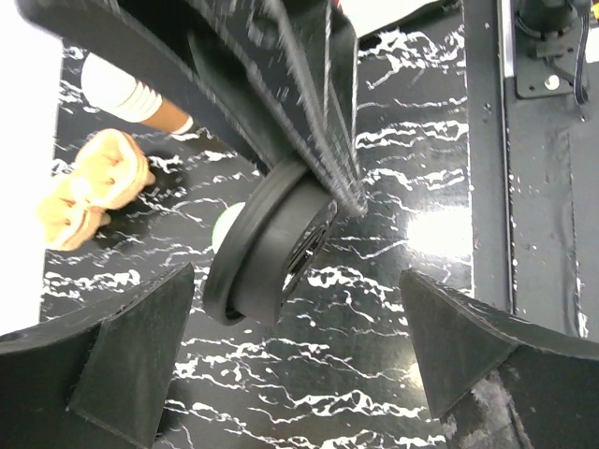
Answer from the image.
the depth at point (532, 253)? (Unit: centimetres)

41.2 centimetres

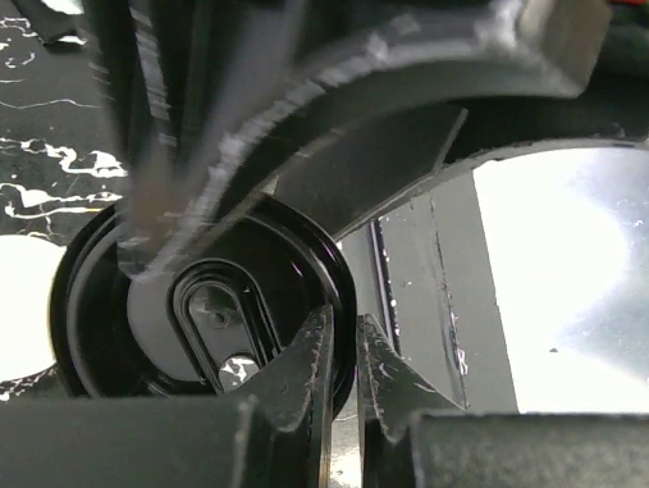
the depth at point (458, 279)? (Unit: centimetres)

50.2 centimetres

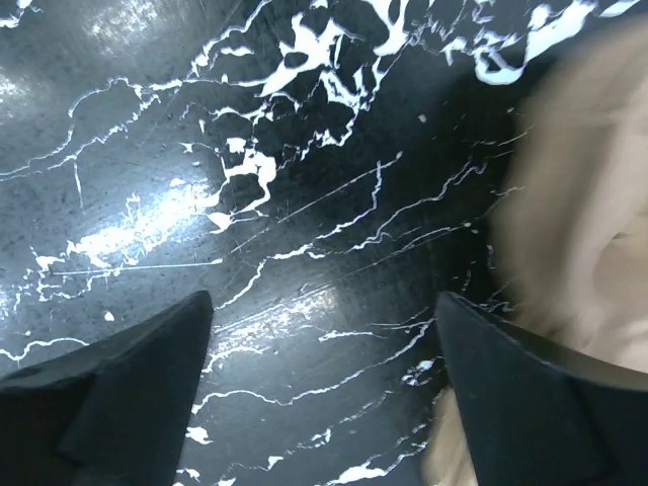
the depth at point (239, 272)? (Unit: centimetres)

18.7 centimetres

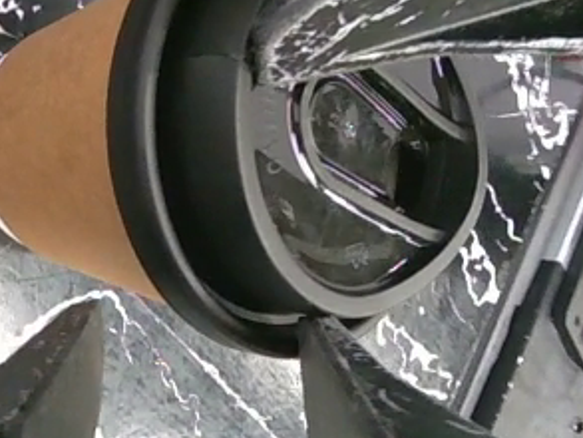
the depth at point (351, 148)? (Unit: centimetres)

16.5 centimetres

